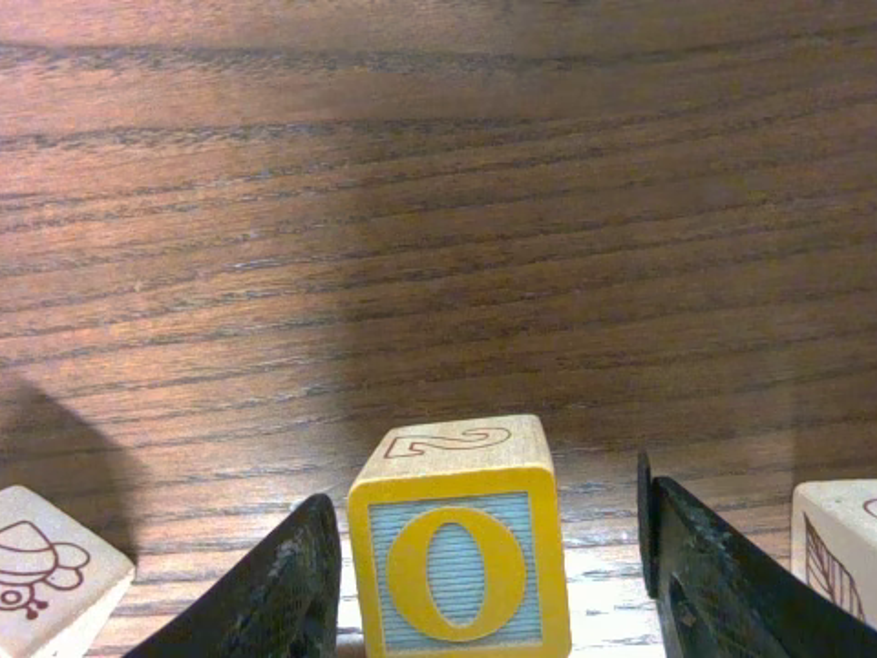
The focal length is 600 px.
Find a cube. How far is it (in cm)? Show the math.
Pixel: (454, 492)
Endpoints: (354, 554), (559, 533)
Size in the image = √((559 − 354)² + (554 − 533)²) = 206 px
Physical size ≈ 2.9 cm
Depth = focal length × physical size ÷ size in the image = 600 × 2.9 ÷ 206 = 8.4 cm
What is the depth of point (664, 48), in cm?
10.7
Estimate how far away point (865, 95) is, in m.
0.106
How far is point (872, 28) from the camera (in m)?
0.106
